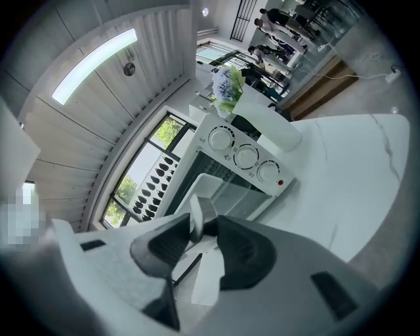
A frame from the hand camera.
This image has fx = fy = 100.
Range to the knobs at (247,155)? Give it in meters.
0.185 meters
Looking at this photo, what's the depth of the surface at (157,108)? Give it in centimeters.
212.5 centimeters
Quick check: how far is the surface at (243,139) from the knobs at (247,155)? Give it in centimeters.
3.3 centimeters
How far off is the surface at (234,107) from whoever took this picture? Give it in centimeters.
27.5 centimeters
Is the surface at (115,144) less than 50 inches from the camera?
no
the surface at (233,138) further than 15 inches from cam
no
